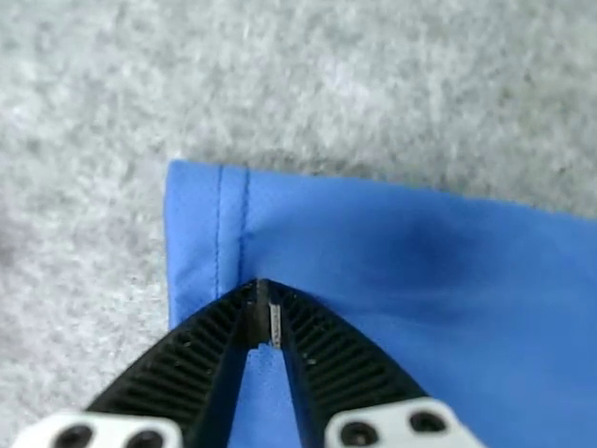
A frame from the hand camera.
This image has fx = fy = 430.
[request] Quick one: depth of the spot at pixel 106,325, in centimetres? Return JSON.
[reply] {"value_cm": 13.4}
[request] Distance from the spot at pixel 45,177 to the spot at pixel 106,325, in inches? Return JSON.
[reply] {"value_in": 1.9}
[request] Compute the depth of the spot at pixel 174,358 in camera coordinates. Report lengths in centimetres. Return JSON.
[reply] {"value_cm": 9.2}
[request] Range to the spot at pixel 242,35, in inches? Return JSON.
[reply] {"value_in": 4.0}
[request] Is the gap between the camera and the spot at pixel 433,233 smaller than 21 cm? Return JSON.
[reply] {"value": true}
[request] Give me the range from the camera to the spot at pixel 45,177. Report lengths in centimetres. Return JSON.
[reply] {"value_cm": 11.3}
